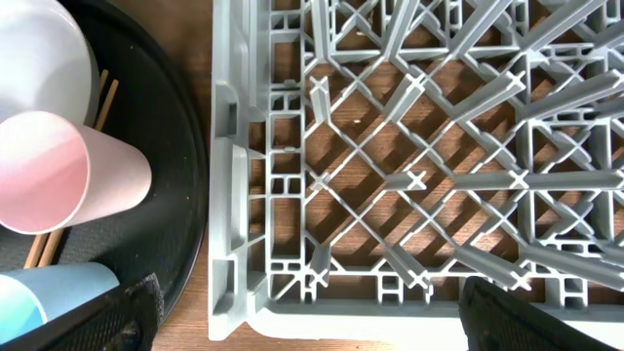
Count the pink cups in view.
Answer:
One
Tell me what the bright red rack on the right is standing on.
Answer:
The rack is actually light grey, not red, and it stands on a brown wooden surface.
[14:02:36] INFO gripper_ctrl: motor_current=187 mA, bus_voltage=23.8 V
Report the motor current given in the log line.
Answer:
The motor current in the log line is 187 mA.
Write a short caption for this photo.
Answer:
Dish rack beside colorful cups
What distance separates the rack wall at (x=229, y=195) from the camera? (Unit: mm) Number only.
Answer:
179
